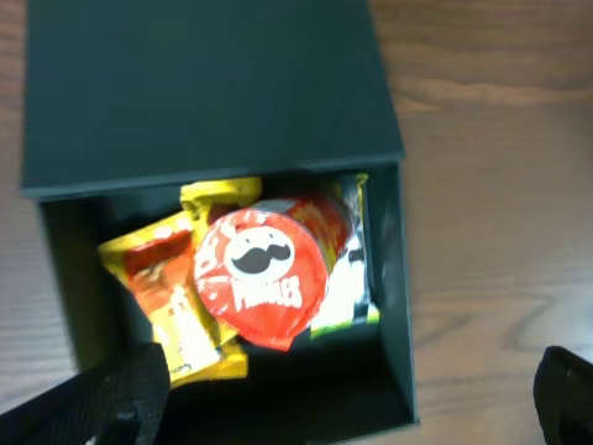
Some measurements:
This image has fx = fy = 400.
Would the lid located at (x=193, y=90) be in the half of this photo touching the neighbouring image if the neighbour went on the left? yes
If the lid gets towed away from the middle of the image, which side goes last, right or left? right
